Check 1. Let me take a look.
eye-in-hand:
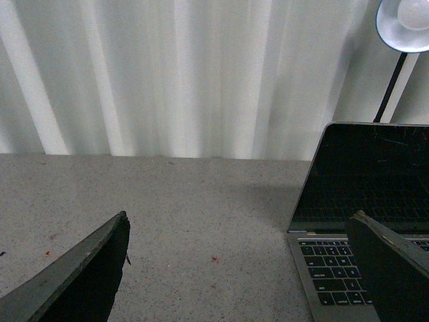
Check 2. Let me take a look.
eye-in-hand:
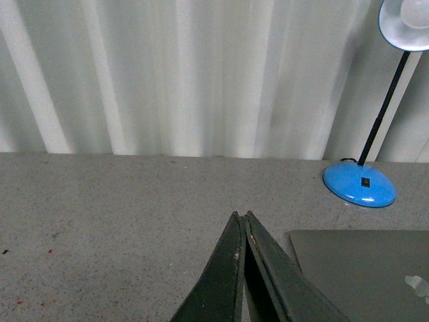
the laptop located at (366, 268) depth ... 368 mm
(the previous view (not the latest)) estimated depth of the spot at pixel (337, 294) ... 334 mm
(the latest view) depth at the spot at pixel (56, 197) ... 476 mm
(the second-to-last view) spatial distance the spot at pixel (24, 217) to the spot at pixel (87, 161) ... 185 mm
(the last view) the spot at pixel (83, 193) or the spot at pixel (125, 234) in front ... the spot at pixel (125, 234)
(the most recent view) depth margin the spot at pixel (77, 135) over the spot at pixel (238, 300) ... 541 mm
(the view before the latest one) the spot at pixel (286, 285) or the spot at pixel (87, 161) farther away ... the spot at pixel (87, 161)
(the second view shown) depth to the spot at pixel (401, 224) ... 454 mm
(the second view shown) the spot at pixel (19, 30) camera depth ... 460 mm
